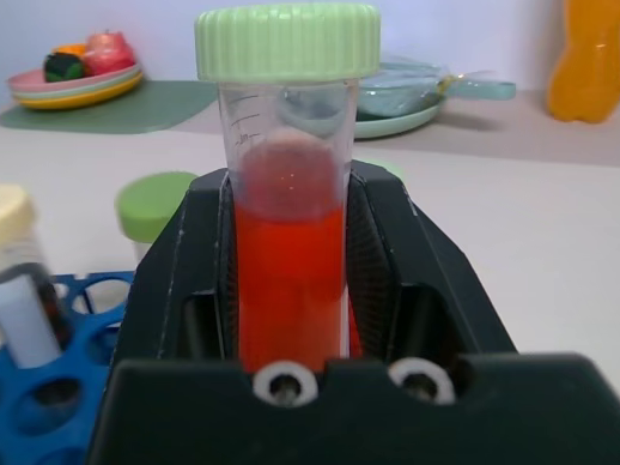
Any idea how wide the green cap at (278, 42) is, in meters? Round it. 0.01 meters
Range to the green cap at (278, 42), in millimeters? 71 millimeters
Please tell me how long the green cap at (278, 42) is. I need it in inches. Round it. 1 inch
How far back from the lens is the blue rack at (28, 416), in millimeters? 181 millimeters
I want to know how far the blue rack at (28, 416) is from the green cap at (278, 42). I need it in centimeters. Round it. 18 centimeters
